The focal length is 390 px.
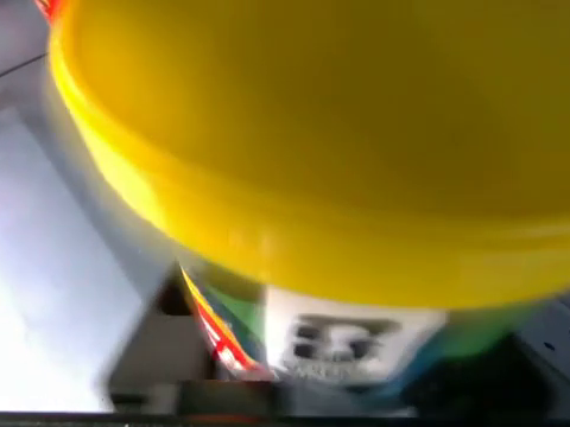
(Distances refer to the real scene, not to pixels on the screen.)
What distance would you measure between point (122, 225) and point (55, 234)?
0.160 feet

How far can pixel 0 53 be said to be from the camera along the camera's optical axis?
1.341ft

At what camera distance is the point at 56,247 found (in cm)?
26.9

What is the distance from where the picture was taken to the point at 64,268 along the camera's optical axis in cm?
25.9

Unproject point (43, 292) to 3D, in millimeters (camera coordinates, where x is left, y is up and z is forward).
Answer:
(159, -52, 250)

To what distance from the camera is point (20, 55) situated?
0.41m

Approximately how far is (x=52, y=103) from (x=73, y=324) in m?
0.23

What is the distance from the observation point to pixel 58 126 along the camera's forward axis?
1.108 feet

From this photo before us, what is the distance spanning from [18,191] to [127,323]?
0.15m

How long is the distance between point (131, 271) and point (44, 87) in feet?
0.77

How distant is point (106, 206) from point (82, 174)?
0.140 ft

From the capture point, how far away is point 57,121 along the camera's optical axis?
0.34m

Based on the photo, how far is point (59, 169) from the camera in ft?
1.02

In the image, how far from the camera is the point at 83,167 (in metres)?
0.31

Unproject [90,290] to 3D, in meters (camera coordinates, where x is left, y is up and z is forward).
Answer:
(0.127, -0.050, 0.251)

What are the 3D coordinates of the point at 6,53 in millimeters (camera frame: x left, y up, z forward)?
(300, 172, 408)

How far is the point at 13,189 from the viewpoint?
300 millimetres

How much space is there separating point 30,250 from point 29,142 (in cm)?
11.4
